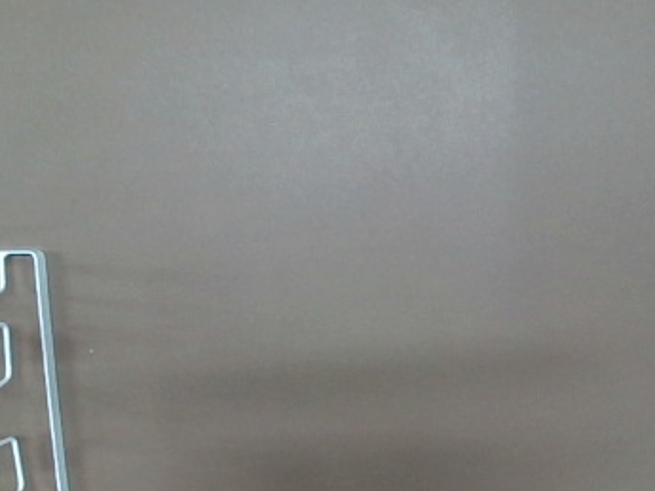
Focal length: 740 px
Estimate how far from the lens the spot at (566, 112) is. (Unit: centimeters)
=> 51.6 centimetres
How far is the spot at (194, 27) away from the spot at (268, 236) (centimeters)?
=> 15.1 centimetres
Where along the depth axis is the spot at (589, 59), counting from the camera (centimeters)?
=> 51.3 centimetres
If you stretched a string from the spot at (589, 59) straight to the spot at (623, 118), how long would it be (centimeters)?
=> 4.7 centimetres
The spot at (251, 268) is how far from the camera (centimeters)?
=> 53.7 centimetres
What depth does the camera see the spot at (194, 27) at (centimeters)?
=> 53.0 centimetres
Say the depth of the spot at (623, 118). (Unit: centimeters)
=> 51.4 centimetres
